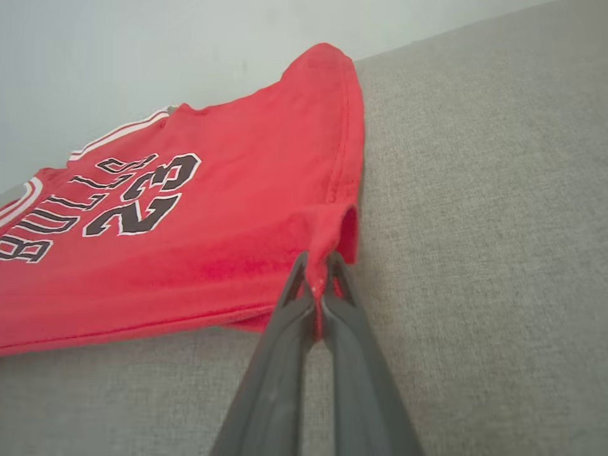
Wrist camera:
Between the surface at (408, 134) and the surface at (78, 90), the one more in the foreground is the surface at (408, 134).
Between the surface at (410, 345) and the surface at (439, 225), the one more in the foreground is the surface at (410, 345).
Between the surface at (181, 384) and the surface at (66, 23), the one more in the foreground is the surface at (181, 384).
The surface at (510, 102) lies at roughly 19.9 centimeters from the camera.
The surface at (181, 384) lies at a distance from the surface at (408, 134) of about 20.1 centimeters.
